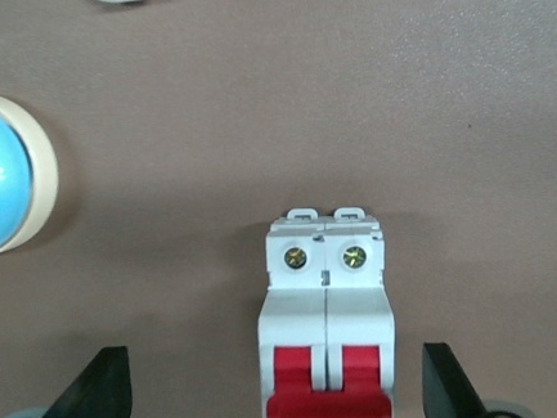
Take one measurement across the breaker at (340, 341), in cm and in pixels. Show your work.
Real size ≈ 3.5 cm
Endpoints: (257, 341), (395, 341)
Apparent size = 395 − 257 = 138 px
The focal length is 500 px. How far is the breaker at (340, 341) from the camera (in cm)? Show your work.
Distance from the camera = focal length × real size / apparent size = 500 × 3.5 / 138 = 12.7 cm
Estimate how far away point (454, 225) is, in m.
0.189
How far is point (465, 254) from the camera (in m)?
0.190
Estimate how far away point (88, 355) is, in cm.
20.0
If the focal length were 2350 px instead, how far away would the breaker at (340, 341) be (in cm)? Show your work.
Distance from the camera = focal length × real size / apparent size = 2350 × 3.5 / 138 = 59.6 cm
